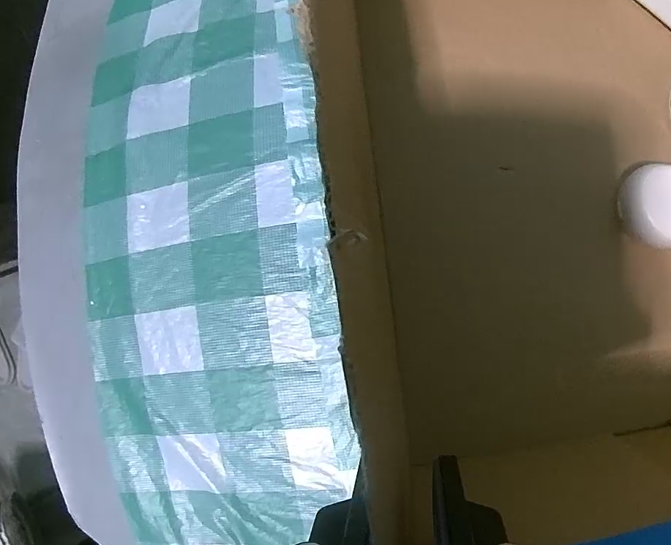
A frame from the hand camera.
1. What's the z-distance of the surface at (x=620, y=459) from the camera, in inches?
5.3 in
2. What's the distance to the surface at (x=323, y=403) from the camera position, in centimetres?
18.5 cm
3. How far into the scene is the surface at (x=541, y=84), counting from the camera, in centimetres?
17.6 cm
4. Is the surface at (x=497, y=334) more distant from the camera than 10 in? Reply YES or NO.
NO
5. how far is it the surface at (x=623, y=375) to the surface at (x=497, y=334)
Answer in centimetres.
6.2 cm
